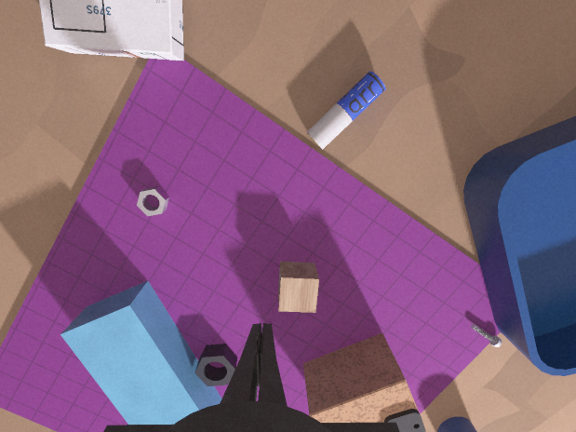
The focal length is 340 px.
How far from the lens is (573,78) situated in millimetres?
210

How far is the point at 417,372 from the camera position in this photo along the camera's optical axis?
26.8cm

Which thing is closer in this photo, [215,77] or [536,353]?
[215,77]

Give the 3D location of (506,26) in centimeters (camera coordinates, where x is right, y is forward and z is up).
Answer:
(12.7, 20.0, 11.0)

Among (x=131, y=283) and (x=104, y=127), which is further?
(x=131, y=283)

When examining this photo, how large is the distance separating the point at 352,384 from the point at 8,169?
0.850ft

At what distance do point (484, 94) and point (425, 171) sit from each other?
57mm

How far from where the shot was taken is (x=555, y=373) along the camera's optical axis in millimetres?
227

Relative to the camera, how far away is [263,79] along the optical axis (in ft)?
0.67

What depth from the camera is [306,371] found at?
0.823 feet

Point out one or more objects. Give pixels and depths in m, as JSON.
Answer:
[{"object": "nut", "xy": [215, 372], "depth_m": 0.253}, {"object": "key", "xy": [408, 424], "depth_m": 0.216}, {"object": "block", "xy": [298, 287], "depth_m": 0.214}, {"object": "box", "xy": [357, 384], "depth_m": 0.221}, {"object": "battery", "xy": [346, 109], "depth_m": 0.196}, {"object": "bolt", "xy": [484, 333], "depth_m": 0.252}]

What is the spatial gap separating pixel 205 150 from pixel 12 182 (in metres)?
0.12

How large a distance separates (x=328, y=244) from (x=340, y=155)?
6.0 centimetres

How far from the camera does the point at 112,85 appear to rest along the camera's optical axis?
0.20m

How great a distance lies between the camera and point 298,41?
0.647ft

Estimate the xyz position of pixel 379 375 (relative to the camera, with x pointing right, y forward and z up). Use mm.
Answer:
(59, 221, -104)

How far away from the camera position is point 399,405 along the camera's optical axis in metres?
0.21
